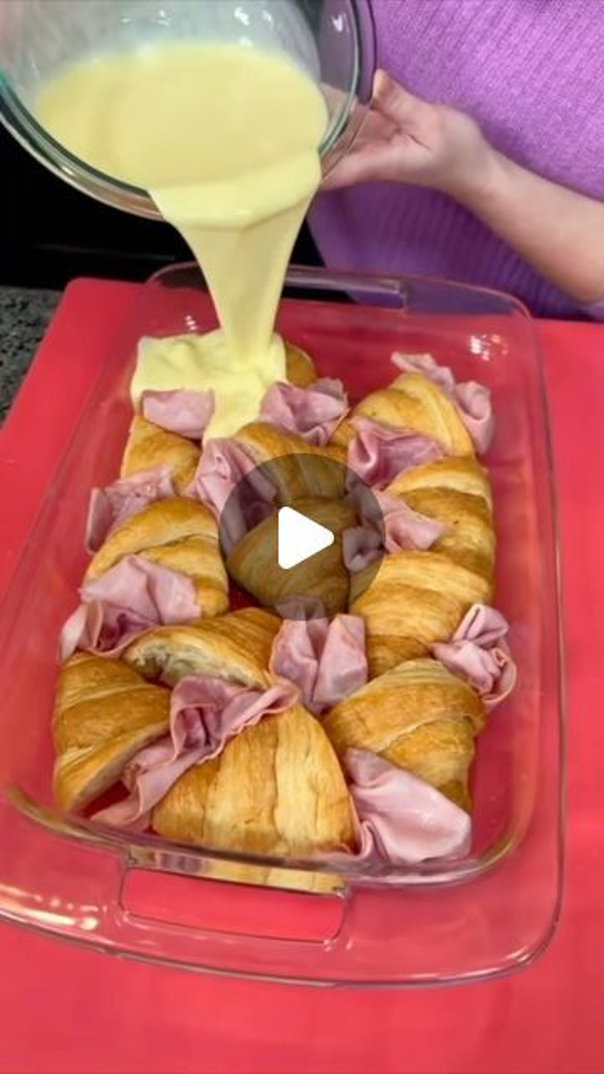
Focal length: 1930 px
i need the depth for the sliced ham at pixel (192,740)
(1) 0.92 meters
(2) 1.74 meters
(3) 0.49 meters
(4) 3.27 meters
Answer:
1
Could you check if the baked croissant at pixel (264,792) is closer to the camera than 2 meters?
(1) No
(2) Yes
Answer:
2
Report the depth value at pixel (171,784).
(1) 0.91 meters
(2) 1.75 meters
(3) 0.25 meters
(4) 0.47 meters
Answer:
1
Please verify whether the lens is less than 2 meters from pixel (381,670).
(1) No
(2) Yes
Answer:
2
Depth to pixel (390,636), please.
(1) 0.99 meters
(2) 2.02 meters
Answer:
1
